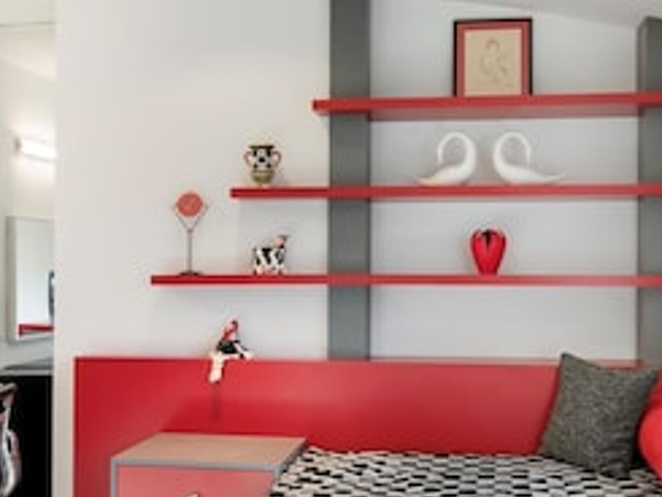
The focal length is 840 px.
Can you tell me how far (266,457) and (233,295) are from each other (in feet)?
2.75

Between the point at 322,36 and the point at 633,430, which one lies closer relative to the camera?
the point at 633,430

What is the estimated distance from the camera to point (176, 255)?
3632 millimetres

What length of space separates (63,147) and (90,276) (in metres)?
0.58

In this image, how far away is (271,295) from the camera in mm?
3556

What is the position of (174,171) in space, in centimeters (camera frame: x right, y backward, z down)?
(-66, -365, -32)

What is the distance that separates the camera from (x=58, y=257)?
12.2 ft

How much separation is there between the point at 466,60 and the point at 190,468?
1.92 m

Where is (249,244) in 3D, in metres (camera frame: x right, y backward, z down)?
(-0.33, -3.57, -0.01)

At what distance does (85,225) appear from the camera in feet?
12.2

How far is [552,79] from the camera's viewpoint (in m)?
3.43

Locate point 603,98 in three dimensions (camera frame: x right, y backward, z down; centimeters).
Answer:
(103, -314, -56)

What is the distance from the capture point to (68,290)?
3708 millimetres

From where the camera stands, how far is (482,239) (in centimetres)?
329

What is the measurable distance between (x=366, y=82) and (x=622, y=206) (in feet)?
3.78

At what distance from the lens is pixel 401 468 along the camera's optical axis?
114 inches

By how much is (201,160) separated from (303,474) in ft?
4.78

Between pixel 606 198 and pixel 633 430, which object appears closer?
pixel 633 430

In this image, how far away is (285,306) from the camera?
11.6ft

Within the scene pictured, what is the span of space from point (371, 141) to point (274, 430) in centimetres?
124

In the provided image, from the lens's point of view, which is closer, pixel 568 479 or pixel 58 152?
pixel 568 479
